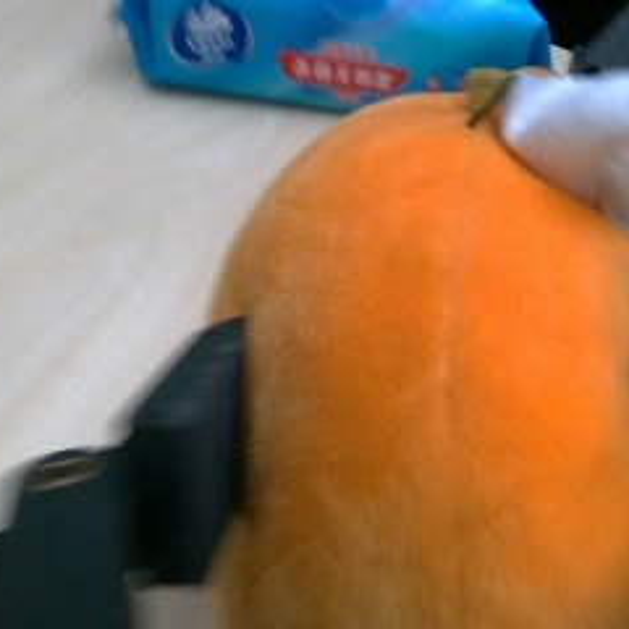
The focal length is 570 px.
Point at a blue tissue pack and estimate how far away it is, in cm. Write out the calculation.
Pixel: (315, 53)
Endpoints: (134, 55), (549, 55)
Span in the image = 549 − 134 = 415 px
Physical span ≈ 19.8 cm
Depth = focal length × physical span / span in the image = 570 × 19.8 / 415 = 27.2 cm
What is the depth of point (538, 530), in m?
0.064
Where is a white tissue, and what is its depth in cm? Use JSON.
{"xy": [585, 127], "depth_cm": 8.9}
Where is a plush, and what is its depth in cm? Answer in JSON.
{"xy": [457, 504], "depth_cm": 6.4}
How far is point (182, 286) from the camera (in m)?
0.199
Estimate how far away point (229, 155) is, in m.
0.251
